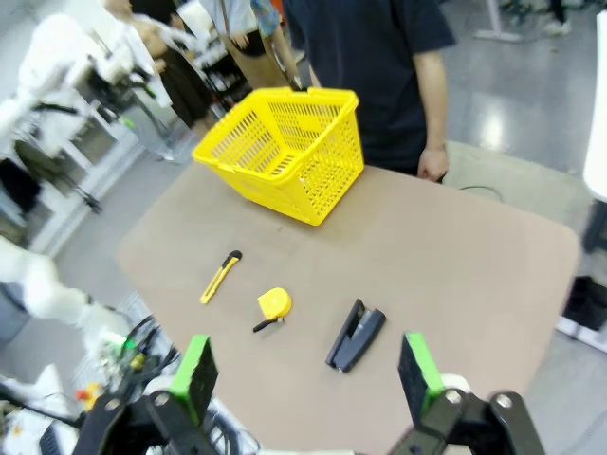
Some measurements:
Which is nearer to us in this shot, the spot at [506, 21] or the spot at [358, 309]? the spot at [358, 309]
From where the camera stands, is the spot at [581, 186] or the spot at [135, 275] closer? the spot at [135, 275]
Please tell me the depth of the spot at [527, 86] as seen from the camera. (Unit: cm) 200.7 cm
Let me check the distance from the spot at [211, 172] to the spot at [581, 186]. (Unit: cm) 183.8 cm
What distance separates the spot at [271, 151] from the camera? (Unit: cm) 93.3 cm
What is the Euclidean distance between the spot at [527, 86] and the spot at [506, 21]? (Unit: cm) 135.5 cm
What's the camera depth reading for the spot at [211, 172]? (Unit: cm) 109.2 cm
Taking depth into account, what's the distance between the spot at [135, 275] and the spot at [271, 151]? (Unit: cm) 54.6 cm
